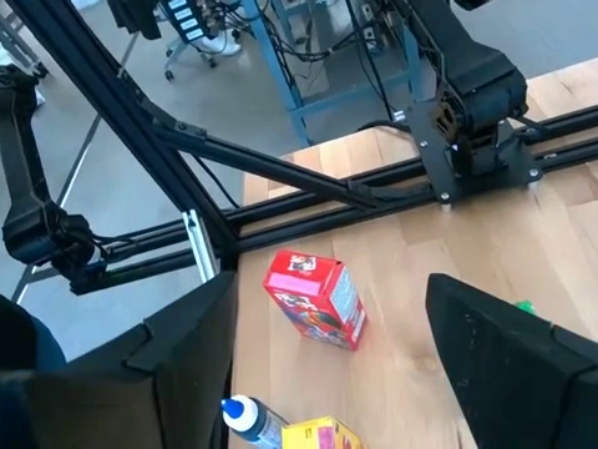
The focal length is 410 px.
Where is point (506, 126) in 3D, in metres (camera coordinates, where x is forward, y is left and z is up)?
(0.543, -0.280, 0.132)

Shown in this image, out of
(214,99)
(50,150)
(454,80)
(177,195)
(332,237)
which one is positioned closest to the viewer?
(454,80)

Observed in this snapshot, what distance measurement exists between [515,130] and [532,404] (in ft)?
1.787

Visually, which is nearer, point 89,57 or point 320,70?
point 89,57

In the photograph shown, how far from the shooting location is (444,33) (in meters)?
0.441

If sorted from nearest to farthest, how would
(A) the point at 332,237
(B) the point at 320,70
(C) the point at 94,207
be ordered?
(A) the point at 332,237
(B) the point at 320,70
(C) the point at 94,207

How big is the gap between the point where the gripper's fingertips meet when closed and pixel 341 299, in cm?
28.8

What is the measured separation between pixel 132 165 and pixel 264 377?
233.9cm

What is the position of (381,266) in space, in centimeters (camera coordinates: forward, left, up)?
(50.7, -10.3, -5.2)

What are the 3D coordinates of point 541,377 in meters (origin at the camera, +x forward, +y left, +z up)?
(0.064, -0.039, -0.024)

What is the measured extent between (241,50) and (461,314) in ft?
10.563

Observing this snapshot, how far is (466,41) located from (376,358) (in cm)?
35.6

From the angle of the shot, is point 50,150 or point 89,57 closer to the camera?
point 89,57

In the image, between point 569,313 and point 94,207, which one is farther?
point 94,207

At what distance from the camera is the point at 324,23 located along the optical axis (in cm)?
243.8

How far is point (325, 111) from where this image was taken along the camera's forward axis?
2.020m

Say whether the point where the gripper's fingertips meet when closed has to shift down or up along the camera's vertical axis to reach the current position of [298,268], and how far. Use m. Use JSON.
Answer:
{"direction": "down", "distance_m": 0.024}

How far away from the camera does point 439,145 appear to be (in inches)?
22.31

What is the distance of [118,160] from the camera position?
2603 millimetres

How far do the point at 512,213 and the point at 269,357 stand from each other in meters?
0.340

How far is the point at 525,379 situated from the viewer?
0.068 meters

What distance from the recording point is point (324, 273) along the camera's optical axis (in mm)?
377

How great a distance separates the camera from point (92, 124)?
3095mm

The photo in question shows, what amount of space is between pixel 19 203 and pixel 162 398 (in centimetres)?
64.1

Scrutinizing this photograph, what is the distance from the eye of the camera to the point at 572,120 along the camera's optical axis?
520 millimetres

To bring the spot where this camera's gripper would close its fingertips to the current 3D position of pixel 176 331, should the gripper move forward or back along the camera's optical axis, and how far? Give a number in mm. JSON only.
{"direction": "back", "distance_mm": 38}

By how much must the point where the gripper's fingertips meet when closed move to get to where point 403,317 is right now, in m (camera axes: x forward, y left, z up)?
(0.347, -0.107, -0.087)
